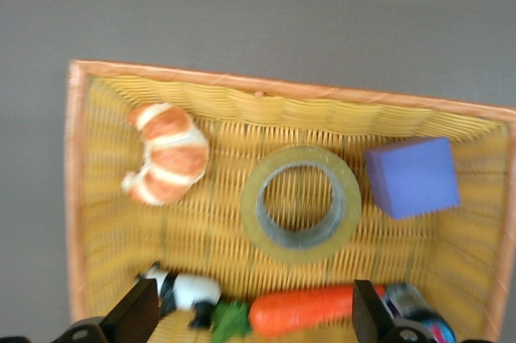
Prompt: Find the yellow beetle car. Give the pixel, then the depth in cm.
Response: no yellow beetle car in this image

Prompt: Compute the displacement from the fingertips to the flat basket near (299, 90) in the end-effector frame. Measure in cm.
Response: 3.0 centimetres right, 12.2 centimetres up, 12.8 centimetres forward

Prompt: Point to the tape, then give the depth in cm.
Response: (254, 214), 31.2 centimetres

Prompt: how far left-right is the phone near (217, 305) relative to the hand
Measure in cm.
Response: can't see any phone

